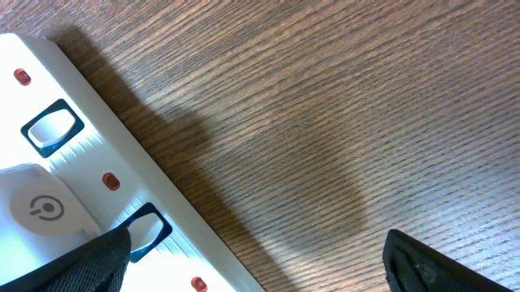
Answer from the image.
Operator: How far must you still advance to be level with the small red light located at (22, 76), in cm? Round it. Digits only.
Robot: 4
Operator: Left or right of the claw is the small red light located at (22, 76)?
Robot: left
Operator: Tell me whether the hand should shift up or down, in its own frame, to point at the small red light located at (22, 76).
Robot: up
